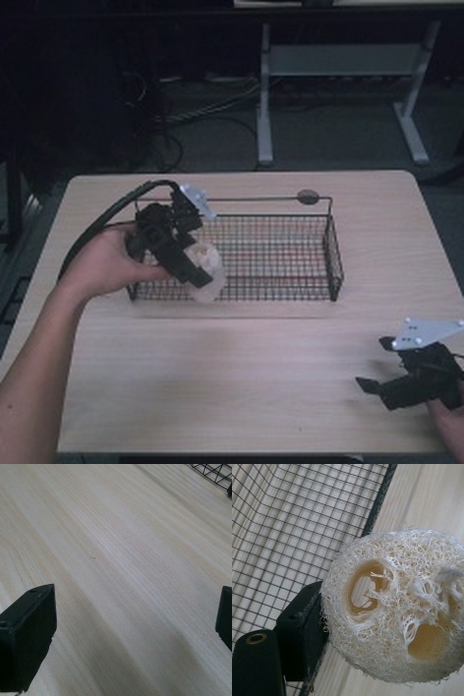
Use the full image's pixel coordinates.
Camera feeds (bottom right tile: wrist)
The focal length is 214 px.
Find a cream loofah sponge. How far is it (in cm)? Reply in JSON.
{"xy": [403, 607], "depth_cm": 7.6}
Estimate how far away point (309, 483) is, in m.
0.278
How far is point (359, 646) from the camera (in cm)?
7.8
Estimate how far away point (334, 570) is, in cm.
8.3
